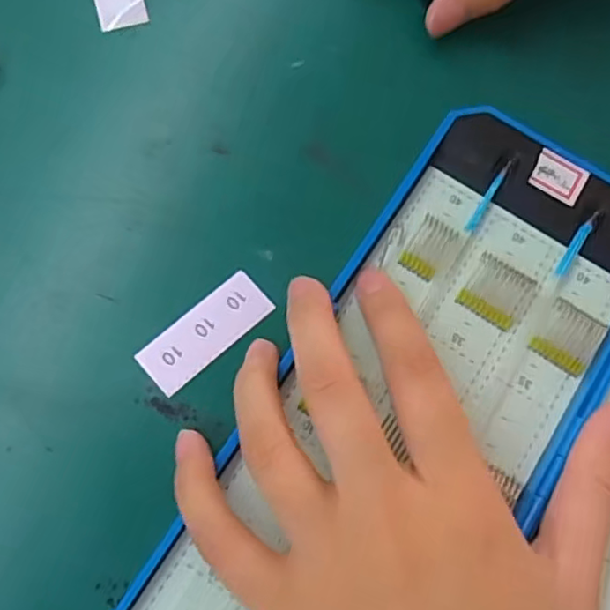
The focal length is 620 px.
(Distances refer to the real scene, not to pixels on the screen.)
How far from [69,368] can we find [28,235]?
4.9 cm

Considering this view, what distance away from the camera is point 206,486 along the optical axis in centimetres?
17.7

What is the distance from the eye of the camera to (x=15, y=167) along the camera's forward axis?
0.723 feet

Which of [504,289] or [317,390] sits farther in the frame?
[504,289]

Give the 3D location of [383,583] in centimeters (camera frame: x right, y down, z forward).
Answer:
(1.9, 6.8, 15.4)

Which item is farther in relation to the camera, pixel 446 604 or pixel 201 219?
pixel 201 219

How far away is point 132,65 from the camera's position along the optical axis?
0.231 metres

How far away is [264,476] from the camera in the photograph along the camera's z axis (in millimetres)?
163

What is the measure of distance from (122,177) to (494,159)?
134mm

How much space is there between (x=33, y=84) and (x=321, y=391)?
0.544ft

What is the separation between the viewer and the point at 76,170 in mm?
221

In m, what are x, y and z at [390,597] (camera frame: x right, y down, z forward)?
(0.021, 0.071, 0.153)

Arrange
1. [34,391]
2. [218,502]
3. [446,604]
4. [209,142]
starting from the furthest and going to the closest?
[209,142] > [34,391] > [218,502] > [446,604]

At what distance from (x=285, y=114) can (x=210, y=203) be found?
0.046m

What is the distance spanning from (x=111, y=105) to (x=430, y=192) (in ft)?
0.402

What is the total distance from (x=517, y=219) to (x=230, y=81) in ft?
0.391

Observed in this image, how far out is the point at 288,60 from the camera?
238 millimetres

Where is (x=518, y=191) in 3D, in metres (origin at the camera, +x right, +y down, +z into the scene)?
(0.076, -0.040, 0.217)

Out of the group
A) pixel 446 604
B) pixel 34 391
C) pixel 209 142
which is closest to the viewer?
pixel 446 604

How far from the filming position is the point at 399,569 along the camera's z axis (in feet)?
0.502

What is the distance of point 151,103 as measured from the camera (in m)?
0.228

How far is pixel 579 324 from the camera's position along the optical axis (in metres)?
0.207
